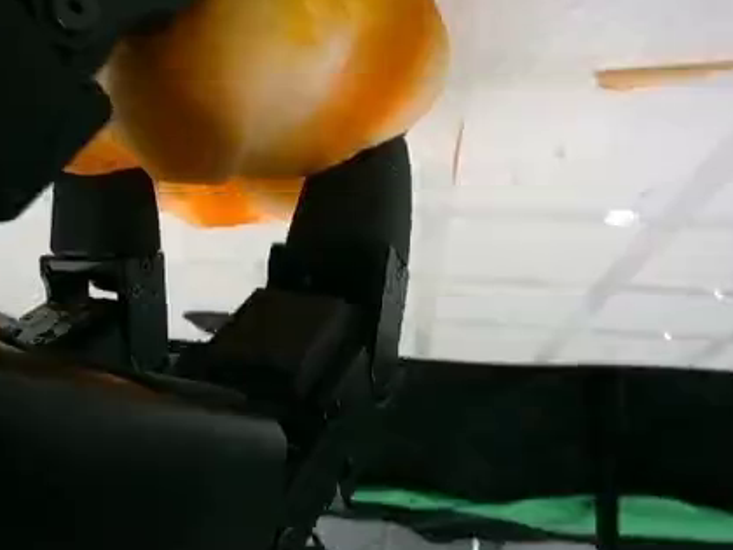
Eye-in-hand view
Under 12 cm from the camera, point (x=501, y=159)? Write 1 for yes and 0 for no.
0
